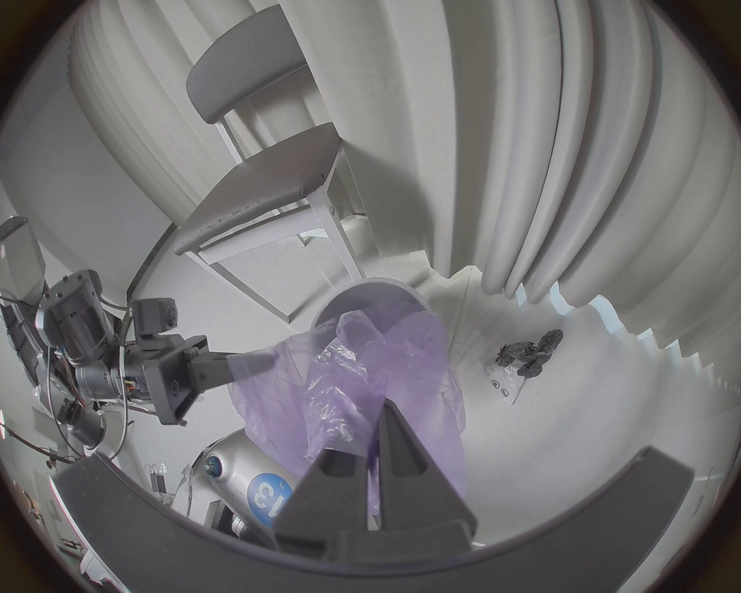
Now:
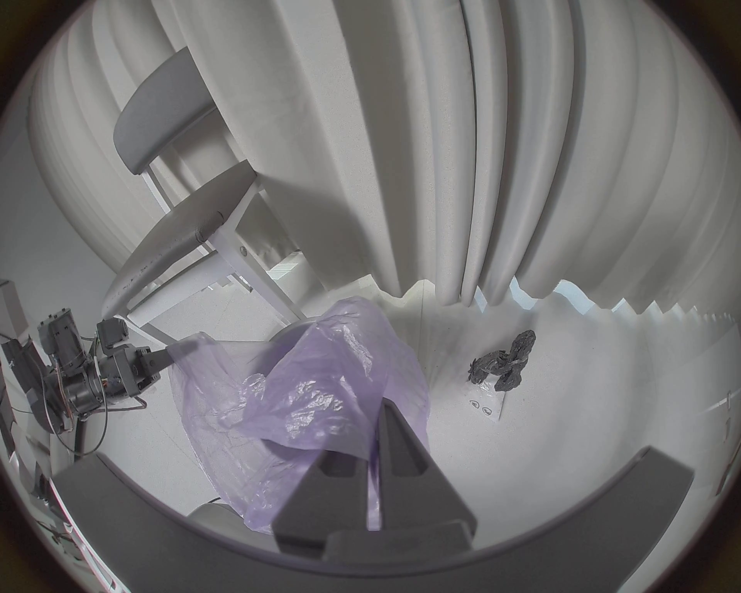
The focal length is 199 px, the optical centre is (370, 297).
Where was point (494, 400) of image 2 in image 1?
[513, 384]
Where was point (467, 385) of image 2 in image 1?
[493, 366]
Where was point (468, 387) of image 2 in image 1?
[493, 368]
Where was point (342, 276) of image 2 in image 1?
[397, 246]
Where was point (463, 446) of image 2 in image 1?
[476, 419]
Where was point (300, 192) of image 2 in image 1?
[378, 164]
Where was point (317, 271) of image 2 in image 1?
[376, 237]
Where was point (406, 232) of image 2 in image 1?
[469, 218]
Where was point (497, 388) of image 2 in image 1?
[519, 373]
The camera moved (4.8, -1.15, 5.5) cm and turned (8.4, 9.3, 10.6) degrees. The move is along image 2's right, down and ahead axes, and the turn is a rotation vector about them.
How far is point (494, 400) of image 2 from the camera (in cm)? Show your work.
Match in image 1: (513, 384)
Lens distortion: too large to triangulate
Depth by eye: about 33.6 cm
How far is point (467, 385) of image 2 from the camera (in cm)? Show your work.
Match in image 1: (493, 366)
Lens distortion: too large to triangulate
Depth by eye: about 39.0 cm
